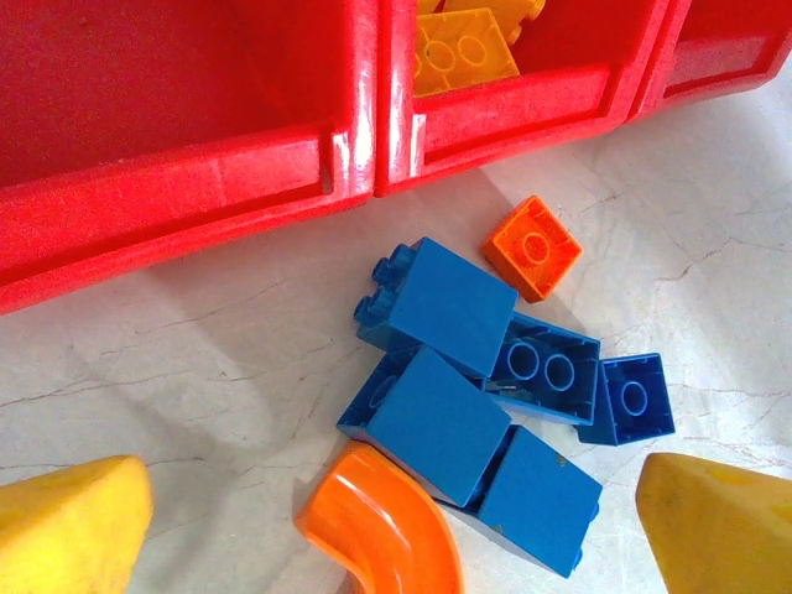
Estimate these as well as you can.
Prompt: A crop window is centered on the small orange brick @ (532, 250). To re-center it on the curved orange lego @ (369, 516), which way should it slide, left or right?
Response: Left

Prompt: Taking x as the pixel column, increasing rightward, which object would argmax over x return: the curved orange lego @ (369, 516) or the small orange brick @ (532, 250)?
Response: The small orange brick

